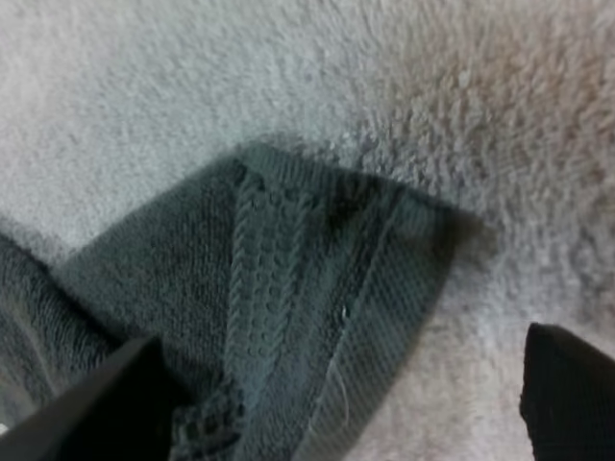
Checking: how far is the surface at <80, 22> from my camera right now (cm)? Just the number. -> 22.4
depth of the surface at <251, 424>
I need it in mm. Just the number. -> 161
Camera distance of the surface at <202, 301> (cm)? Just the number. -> 16.4
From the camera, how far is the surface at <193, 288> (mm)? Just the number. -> 165
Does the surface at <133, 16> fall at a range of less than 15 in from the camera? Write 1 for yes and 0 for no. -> 1
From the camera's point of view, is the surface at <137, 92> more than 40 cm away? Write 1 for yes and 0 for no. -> 0
